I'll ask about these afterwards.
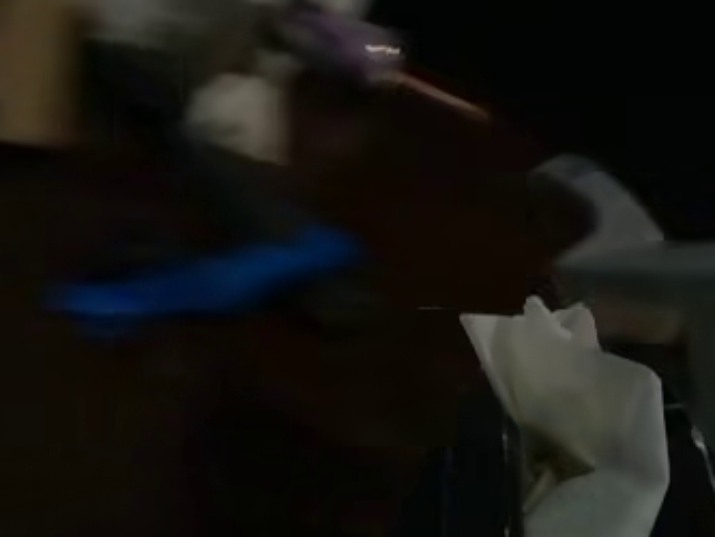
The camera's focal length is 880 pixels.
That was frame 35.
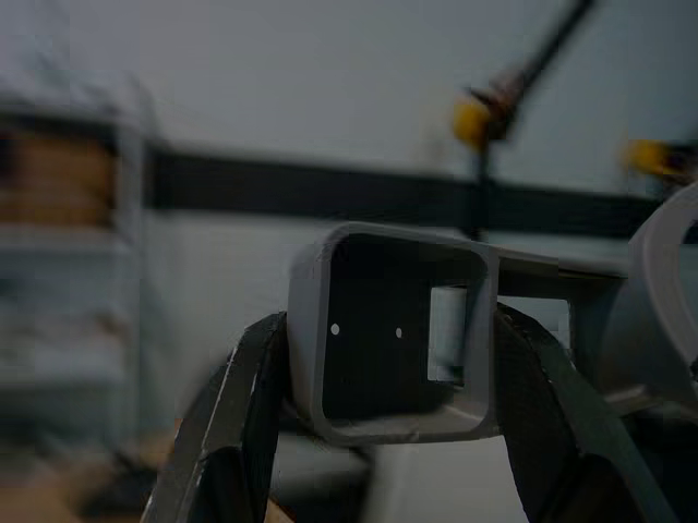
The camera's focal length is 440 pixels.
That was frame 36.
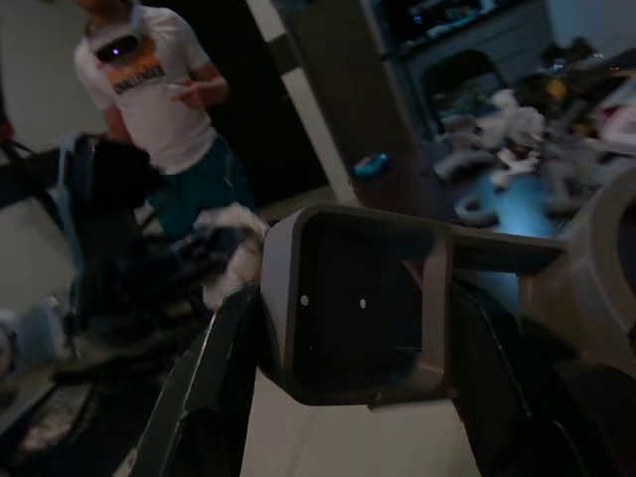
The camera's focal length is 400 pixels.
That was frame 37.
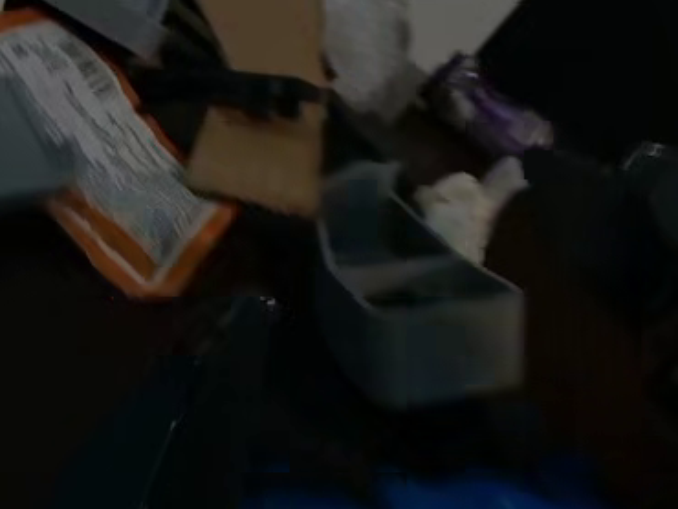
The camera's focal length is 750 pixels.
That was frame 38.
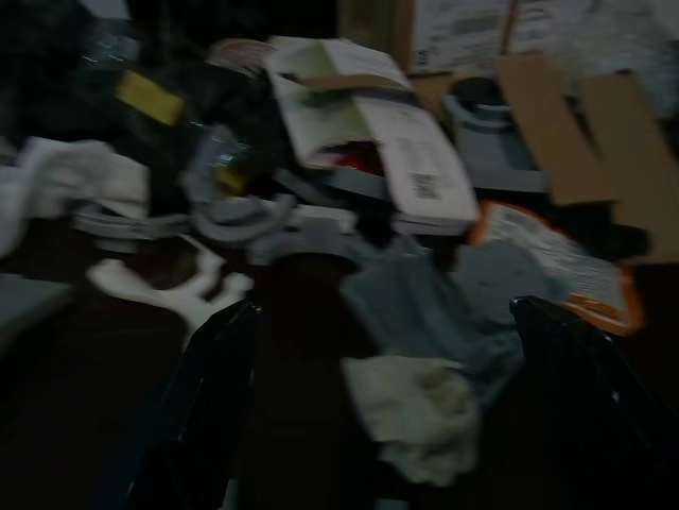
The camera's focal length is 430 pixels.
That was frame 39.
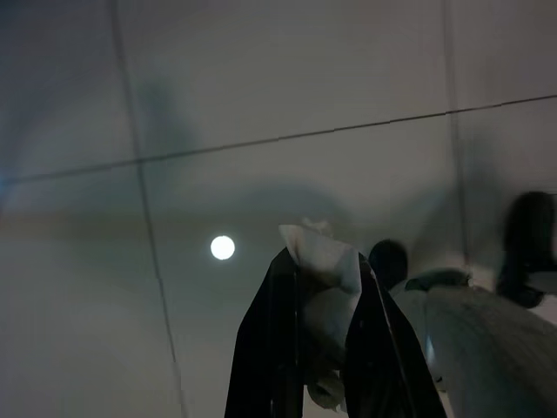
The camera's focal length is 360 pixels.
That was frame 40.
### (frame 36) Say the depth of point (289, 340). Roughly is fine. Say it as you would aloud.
four inches

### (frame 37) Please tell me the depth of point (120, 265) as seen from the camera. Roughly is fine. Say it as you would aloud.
nine inches

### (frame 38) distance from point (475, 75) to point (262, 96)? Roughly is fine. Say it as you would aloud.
fourteen inches

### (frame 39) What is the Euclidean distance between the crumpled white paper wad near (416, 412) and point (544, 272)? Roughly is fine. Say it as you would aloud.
five inches

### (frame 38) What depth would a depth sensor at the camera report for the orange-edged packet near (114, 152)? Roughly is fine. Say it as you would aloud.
nine inches

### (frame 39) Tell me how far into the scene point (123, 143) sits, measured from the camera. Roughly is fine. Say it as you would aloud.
ten inches

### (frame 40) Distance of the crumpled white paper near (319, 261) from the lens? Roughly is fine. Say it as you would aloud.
three inches

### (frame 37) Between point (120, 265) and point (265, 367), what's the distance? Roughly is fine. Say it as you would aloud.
seven inches

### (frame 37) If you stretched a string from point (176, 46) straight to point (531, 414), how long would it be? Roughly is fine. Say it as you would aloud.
fifty-seven inches

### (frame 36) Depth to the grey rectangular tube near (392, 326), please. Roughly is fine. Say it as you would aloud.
five inches

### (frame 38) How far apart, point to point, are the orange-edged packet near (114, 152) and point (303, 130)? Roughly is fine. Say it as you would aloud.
three inches

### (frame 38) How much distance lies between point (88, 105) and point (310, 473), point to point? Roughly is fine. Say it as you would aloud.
five inches

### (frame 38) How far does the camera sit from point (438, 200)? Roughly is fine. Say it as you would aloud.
fourteen inches

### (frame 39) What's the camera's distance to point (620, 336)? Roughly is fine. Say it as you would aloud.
eight inches

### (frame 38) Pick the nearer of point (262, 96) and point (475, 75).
point (262, 96)

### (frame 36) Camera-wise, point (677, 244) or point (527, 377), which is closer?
point (527, 377)

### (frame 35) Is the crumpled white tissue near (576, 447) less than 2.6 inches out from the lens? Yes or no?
no

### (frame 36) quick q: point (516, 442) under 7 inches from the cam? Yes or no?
yes

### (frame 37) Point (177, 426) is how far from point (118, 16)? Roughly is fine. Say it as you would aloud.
fifty-eight inches

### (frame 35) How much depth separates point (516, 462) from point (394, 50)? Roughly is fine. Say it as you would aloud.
twenty-seven inches

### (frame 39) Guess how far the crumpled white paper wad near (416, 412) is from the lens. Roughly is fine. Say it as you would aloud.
six inches

